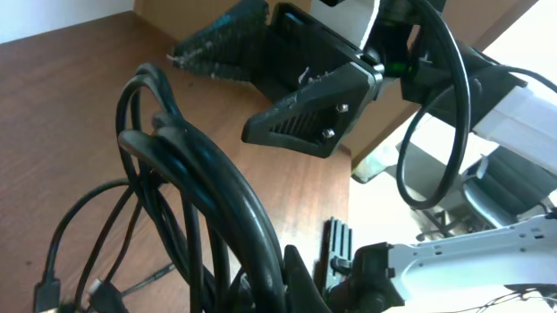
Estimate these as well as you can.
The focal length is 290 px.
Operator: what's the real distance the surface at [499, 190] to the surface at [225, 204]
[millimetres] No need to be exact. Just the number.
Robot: 2527
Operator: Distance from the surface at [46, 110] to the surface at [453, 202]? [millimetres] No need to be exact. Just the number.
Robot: 2936
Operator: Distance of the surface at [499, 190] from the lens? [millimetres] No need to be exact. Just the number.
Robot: 2031
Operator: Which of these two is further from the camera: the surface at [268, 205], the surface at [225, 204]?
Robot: surface at [268, 205]
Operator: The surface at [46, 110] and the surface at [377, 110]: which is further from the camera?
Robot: surface at [377, 110]
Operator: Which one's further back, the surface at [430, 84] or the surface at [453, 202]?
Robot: surface at [453, 202]
